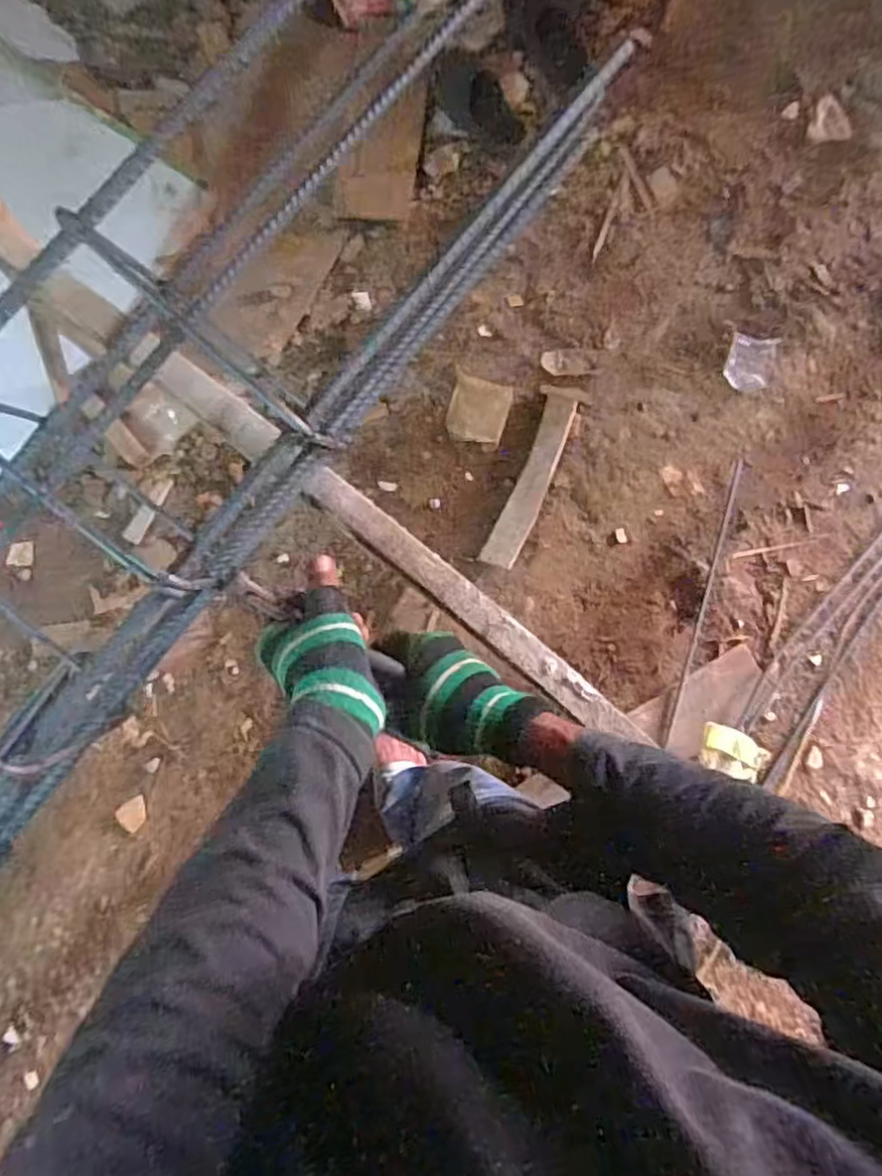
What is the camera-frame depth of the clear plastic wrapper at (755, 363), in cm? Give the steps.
Opposite edges: (755, 337), (743, 394)
Physical size across the view ≈ 11.8 cm
Size in pixels = √((755 - 743)² + (394 - 337)²) = 58 px
Focal length ≈ 690 px
Depth = focal length · physical size / size in pixels = 690 · 11.8 / 58 = 140.4 cm
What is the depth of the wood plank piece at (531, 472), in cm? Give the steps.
Opposite edges: (568, 390), (494, 568)
Physical size across the view ≈ 38.0 cm
Size in pixels = √((568 - 494)² + (568 - 390)²) = 193 px
Depth = focal length · physical size / size in pixels = 690 · 38.0 / 193 = 135.9 cm
